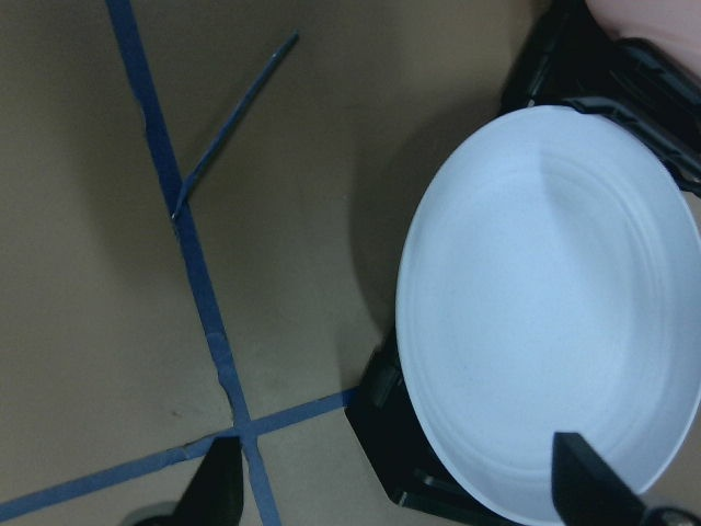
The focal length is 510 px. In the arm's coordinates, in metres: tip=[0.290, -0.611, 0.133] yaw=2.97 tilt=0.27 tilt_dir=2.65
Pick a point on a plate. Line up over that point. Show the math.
Plate: pixel (549, 287)
Going straight down, the gripper lands at: (321, 331)
Gap right in the image ≈ 0.127 m
Gap up in the image ≈ 0.017 m
Image right, in the arm's axes = (cos(yaw), sin(yaw)) = (cos(2.97), sin(2.97)) = (-0.985, 0.171)
Image up, in the arm's axes = (-sin(yaw), cos(yaw)) = (-0.171, -0.985)
Move = gap right × image right + gap up × image up = 0.127 × (-0.985, 0.171) + 0.017 × (-0.171, -0.985) = (-0.128, 0.005) m
New position = tip + move = (0.290, -0.611) + (-0.128, 0.005) = (0.162, -0.606) m
Distance to move = √((-0.128)² + 0.005²) = 0.128 m
Lined up to begin with (within 0.02 m)? 0.128 ≥ 0.02, so no
